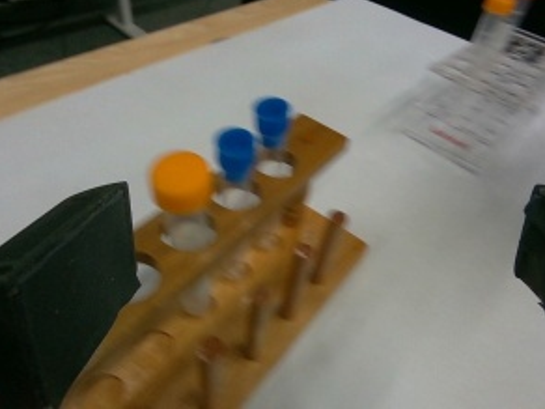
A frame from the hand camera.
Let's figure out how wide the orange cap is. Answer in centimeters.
2.1 centimeters.

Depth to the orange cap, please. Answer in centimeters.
13.6 centimeters.

